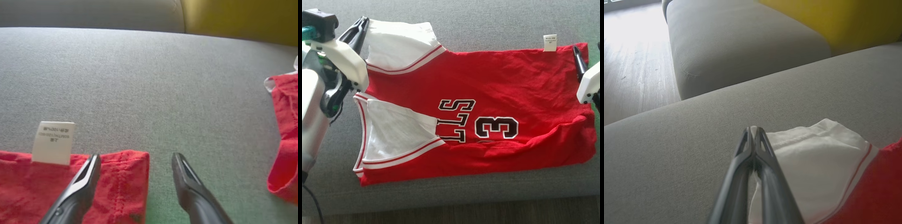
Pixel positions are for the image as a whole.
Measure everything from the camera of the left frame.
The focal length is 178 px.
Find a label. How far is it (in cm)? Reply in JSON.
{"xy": [53, 142], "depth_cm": 13.1}
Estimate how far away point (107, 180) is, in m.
0.113
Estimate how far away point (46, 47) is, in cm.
22.3
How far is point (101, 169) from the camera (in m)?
0.118
